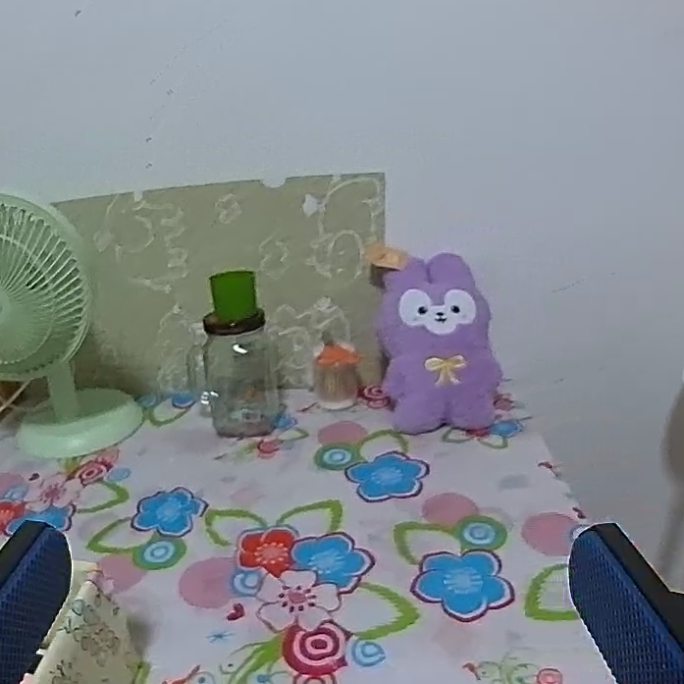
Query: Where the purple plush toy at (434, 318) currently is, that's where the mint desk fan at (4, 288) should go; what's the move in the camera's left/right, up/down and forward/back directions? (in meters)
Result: Right: 0.461 m / down: 0.027 m / forward: 0.131 m
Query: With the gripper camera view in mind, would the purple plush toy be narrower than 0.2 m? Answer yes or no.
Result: Yes
